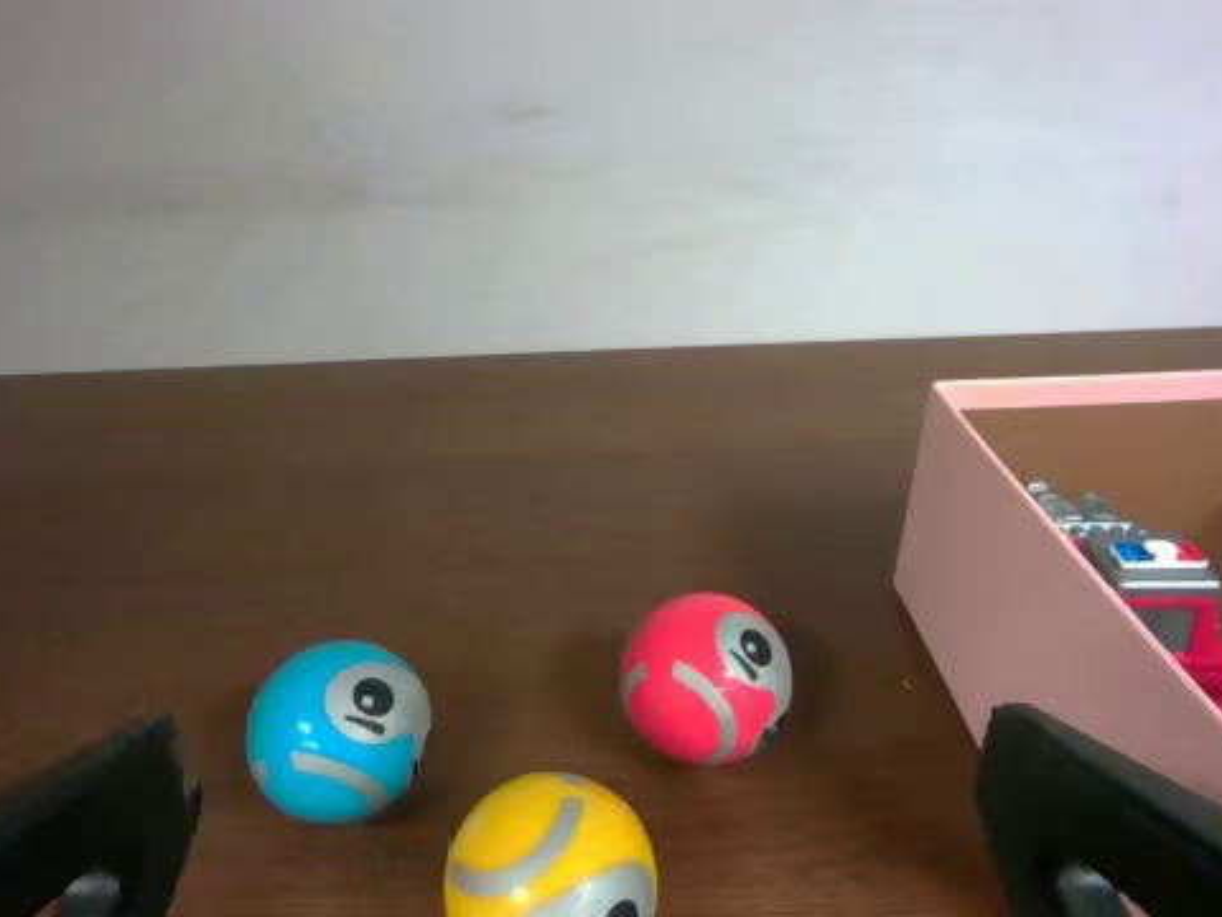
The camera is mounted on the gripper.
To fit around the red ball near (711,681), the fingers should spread 54 mm.
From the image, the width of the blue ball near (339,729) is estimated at 56 mm.
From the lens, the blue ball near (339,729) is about 250 mm away.
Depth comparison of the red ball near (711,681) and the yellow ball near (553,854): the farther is the red ball.
